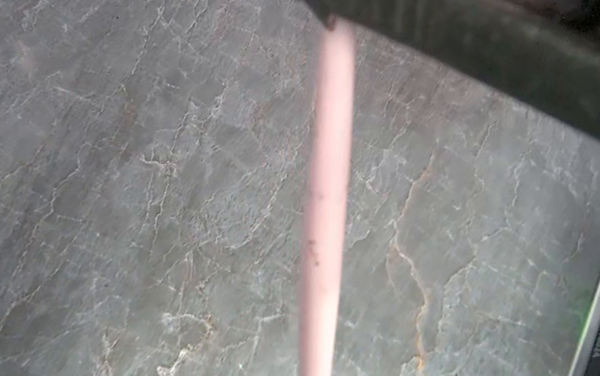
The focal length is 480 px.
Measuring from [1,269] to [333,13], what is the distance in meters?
0.232

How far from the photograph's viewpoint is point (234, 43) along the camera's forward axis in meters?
0.332

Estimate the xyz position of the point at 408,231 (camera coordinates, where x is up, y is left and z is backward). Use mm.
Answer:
(-26, -69, -326)

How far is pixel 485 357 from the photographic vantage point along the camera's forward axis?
31.4 cm

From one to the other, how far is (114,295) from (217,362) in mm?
64

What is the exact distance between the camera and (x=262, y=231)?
0.289 m

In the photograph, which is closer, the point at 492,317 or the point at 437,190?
the point at 492,317

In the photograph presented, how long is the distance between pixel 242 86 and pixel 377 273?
14.3 centimetres

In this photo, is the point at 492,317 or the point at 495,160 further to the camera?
the point at 495,160

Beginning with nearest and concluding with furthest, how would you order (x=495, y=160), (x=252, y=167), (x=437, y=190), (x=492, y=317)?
(x=252, y=167), (x=492, y=317), (x=437, y=190), (x=495, y=160)

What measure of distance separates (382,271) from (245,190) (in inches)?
3.84

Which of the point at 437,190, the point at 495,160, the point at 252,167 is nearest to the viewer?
the point at 252,167

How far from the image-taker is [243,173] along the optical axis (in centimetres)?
29.9

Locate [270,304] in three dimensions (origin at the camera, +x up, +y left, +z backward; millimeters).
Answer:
(-62, 18, -275)

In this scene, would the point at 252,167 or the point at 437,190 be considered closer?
the point at 252,167

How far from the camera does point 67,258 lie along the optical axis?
243 mm

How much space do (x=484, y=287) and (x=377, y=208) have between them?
85mm

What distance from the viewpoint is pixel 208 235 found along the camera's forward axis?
276 mm

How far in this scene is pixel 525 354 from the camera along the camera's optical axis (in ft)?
1.067

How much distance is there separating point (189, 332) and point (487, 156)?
250 mm

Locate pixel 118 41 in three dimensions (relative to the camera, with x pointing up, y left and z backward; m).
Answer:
(0.089, 0.119, -0.300)

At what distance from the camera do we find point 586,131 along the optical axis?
61 mm

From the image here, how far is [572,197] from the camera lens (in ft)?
1.289
